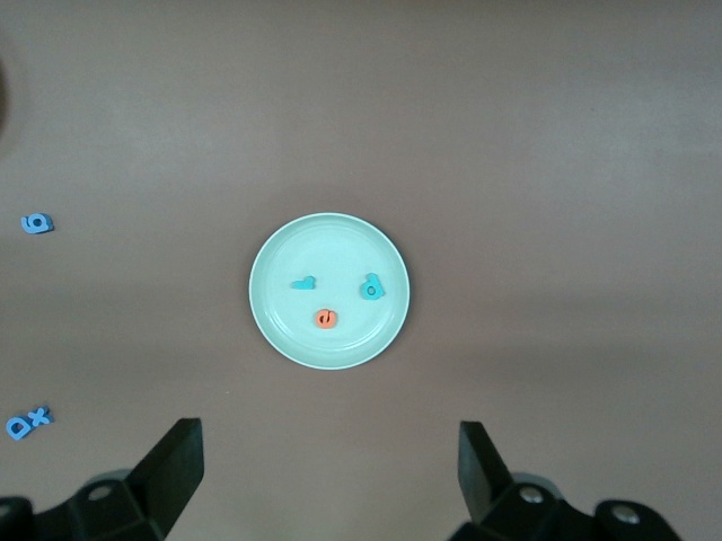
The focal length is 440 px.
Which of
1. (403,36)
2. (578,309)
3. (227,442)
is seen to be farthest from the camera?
(227,442)

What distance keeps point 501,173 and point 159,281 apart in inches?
18.02

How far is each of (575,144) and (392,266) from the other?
268mm

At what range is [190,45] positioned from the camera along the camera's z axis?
1.707ft

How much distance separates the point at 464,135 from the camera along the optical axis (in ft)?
1.74

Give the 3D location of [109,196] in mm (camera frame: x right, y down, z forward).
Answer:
(-324, -97, 552)

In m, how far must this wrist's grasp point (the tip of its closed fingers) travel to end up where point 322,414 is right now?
0.45

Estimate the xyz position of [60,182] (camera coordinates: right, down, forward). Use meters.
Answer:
(-0.387, -0.115, 0.551)

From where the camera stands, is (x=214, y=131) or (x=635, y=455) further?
(x=635, y=455)

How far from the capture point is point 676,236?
0.54 meters

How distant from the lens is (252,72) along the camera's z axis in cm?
52.4

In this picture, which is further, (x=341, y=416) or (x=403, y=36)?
(x=341, y=416)

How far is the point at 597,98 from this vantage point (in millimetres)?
519

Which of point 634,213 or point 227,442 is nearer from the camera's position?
point 634,213

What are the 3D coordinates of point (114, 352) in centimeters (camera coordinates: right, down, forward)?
(-33.8, 10.8, 58.7)

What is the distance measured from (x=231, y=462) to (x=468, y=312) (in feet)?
1.28

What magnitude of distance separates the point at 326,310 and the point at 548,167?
0.33 meters

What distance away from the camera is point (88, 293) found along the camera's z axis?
1.884 feet

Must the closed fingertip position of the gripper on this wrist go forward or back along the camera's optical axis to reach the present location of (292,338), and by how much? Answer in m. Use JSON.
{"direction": "forward", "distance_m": 0.403}

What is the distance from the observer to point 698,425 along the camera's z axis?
58.2cm

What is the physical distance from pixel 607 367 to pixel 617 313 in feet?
0.24

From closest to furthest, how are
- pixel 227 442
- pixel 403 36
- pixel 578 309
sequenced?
1. pixel 403 36
2. pixel 578 309
3. pixel 227 442

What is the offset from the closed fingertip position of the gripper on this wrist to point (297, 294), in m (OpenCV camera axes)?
(-0.075, -0.031, 0.397)

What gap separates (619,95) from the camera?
51.7 cm

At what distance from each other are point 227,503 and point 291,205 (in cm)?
43.4

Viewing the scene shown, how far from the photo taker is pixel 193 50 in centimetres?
52.1

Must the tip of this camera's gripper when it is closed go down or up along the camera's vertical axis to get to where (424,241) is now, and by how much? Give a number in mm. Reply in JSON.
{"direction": "up", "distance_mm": 98}
